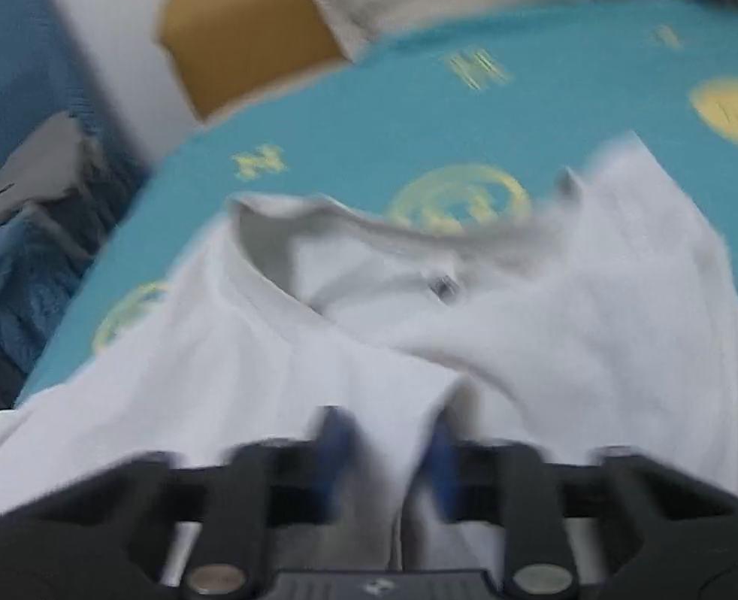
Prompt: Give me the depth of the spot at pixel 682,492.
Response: Somewhere near 3.0 in.

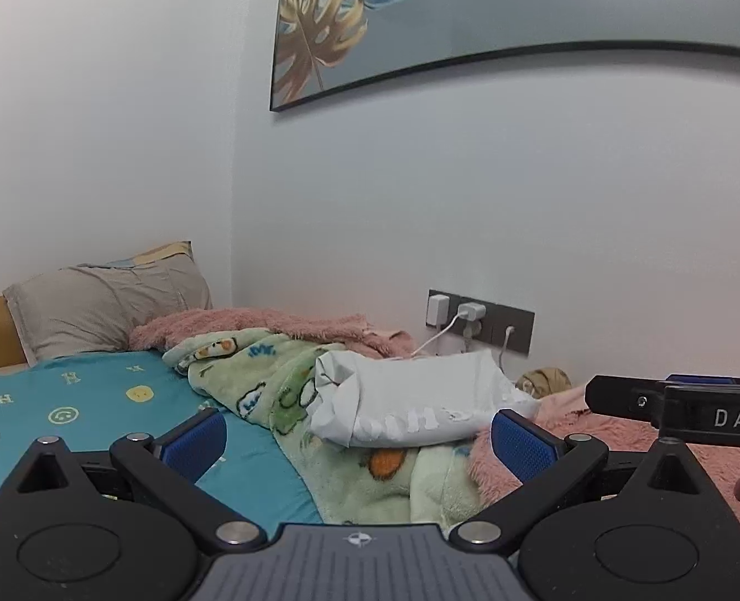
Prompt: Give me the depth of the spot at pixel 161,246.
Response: Somewhere near 54.2 in.

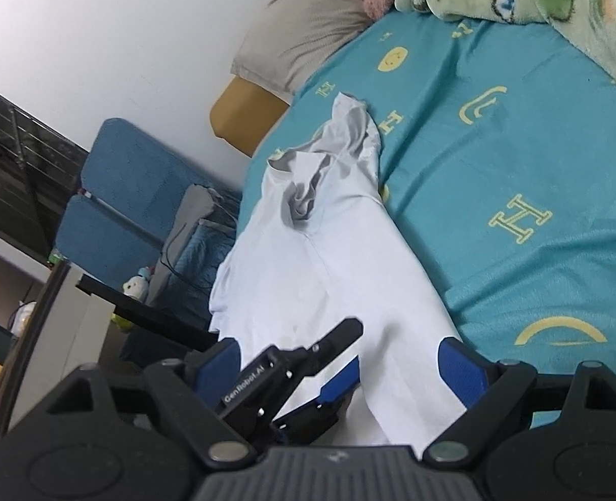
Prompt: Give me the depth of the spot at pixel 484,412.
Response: Somewhere near 2.6 in.

